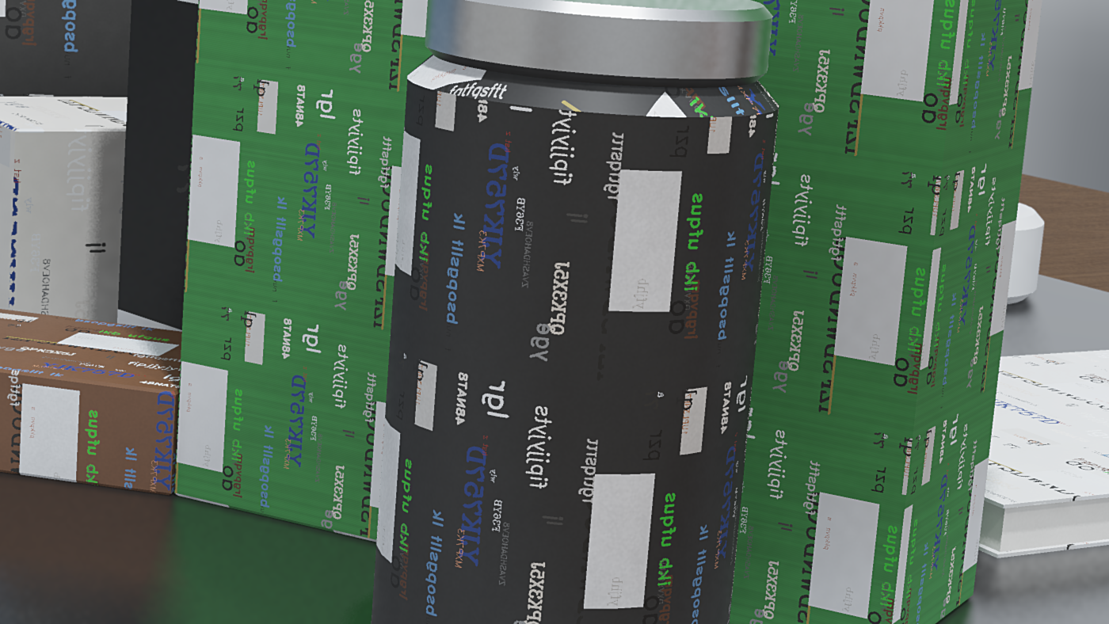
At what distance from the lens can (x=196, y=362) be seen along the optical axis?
0.636 m

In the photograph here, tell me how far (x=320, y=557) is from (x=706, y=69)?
0.600 feet

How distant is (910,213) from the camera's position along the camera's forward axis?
54.3 centimetres

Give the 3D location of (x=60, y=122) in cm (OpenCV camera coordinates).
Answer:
(-15.9, -6.1, 80.5)

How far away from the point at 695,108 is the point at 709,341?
47mm

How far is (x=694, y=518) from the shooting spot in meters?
0.501

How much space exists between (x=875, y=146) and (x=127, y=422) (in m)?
0.215

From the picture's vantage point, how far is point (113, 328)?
70.7cm

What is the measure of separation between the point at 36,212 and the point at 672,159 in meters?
0.364

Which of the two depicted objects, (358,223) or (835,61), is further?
(358,223)

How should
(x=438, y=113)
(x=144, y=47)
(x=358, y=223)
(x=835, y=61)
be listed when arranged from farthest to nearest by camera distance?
(x=144, y=47)
(x=358, y=223)
(x=835, y=61)
(x=438, y=113)

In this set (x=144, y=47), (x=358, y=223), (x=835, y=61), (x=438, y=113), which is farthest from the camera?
(x=144, y=47)

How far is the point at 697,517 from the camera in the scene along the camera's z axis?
0.502 m

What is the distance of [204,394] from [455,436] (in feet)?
0.520

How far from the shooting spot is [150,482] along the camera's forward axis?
64.5cm

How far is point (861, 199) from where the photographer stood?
0.547 meters

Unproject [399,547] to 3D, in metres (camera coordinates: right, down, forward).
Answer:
(-0.031, 0.048, 0.510)

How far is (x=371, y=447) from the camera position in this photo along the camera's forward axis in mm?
616

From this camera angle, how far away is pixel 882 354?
550mm

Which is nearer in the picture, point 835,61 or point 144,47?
point 835,61

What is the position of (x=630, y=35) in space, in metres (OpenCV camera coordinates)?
(0.014, -0.052, 0.474)

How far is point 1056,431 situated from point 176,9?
0.283 meters

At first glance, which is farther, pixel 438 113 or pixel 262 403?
pixel 262 403
